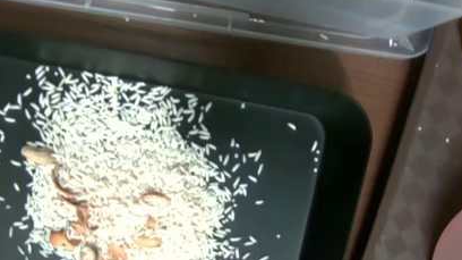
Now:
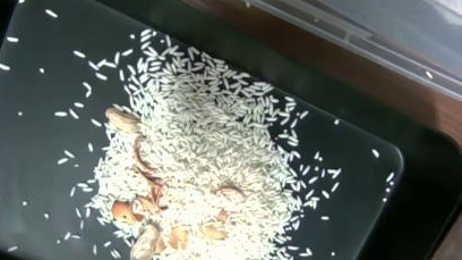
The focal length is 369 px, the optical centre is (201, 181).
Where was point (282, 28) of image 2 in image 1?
[165, 32]
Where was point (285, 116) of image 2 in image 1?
[190, 113]
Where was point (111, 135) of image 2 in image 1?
[32, 171]
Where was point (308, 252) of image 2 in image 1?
[252, 240]
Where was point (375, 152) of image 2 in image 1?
[291, 125]
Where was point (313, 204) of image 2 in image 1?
[243, 192]
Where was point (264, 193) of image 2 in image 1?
[187, 192]
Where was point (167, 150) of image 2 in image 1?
[85, 173]
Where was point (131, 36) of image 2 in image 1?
[27, 77]
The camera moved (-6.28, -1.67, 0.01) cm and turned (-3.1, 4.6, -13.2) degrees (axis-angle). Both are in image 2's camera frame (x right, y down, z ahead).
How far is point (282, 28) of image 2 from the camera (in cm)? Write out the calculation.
Same point in image 1: (165, 32)
Lens distortion: small
Corrected for the turn = (165, 32) rotated by (3.1, -4.6, 13.2) degrees = (172, -1)
Disparity in x = 172 - 282 = -110 px
Pixels from centre = 172 - 201 = -29 px
Depth = (focal length * move right - pixels from centre * move ahead) / disparity = (369 * (-6.28) - (-29) * 0.01) / (-110) = (-2317.32 - (-0.29)) / (-110) = -2317.03 / (-110) = 21.1 cm
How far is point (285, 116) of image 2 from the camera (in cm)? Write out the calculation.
Same point in image 1: (190, 113)
Lens distortion: small
Corrected for the turn = (190, 113) rotated by (3.1, -4.6, 13.2) degrees = (179, 88)
Disparity in x = 179 - 285 = -106 px
Pixels from centre = 179 - 201 = -22 px
Depth = (focal length * move right - pixels from centre * move ahead) / disparity = (369 * (-6.28) - (-22) * 0.01) / (-106) = (-2317.32 - (-0.22)) / (-106) = -2317.1 / (-106) = 21.9 cm
